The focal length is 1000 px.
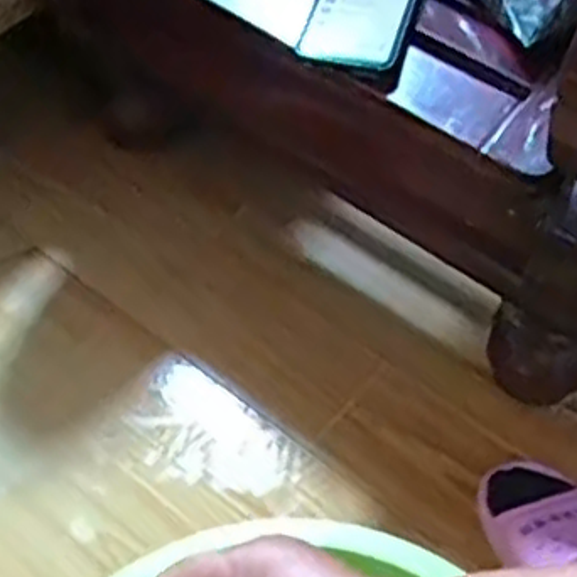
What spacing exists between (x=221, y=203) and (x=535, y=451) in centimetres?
40.6

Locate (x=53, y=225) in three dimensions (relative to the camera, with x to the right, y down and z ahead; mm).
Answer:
(-245, -66, 1063)

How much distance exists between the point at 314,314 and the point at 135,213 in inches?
8.85

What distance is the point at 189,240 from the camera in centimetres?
104.3

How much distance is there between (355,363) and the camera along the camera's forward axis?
957 millimetres

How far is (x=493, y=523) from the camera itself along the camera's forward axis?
84.1 cm

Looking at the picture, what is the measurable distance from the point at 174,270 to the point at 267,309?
0.106 m

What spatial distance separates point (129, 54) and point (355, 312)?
33.0 cm

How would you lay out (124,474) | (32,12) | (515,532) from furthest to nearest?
(32,12)
(124,474)
(515,532)

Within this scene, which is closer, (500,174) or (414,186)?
(500,174)

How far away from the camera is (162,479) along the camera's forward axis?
2.928 feet

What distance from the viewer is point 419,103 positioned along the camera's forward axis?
29.24 inches

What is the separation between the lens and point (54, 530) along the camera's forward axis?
0.862 meters

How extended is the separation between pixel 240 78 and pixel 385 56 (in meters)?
0.181

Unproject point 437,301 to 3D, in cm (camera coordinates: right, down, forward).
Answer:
(15.2, 1.3, 101.3)

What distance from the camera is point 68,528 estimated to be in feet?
2.837

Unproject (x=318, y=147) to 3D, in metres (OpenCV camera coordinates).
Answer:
(0.026, -0.123, 0.876)

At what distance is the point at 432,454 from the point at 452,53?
1.163ft

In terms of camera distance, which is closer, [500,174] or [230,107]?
[500,174]

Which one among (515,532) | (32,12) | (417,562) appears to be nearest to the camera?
(417,562)

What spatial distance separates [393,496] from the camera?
0.890 metres

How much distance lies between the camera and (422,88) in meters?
0.747

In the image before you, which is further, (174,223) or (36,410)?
(174,223)
